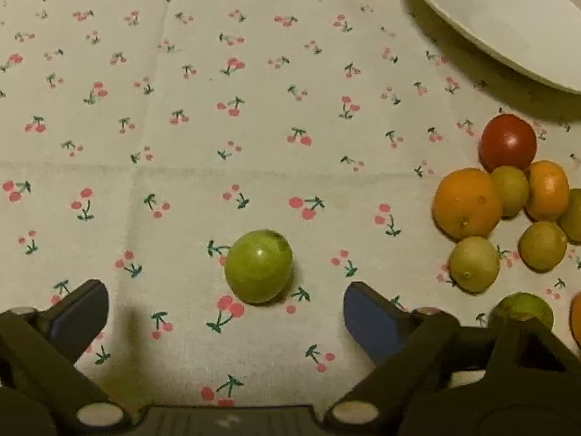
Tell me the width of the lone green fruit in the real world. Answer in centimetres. approx. 2.8 cm
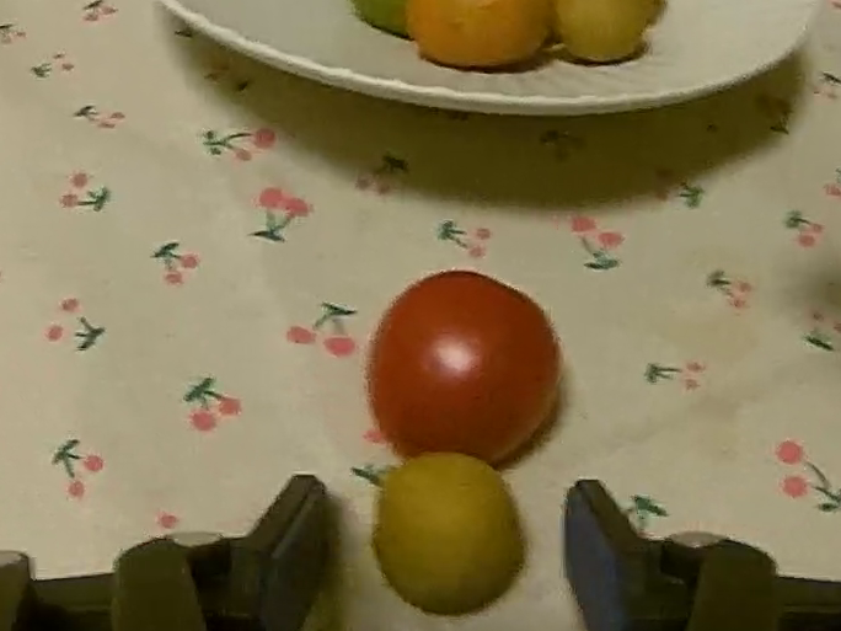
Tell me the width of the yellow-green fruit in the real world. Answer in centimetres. approx. 2.5 cm
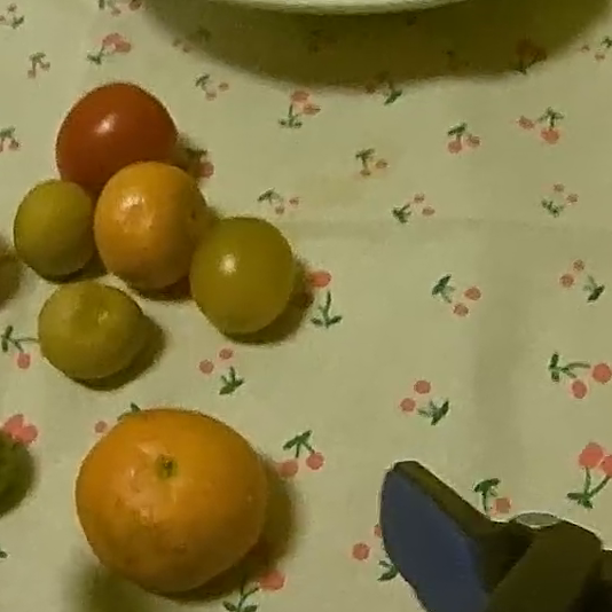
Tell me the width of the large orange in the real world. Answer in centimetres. approx. 4.2 cm
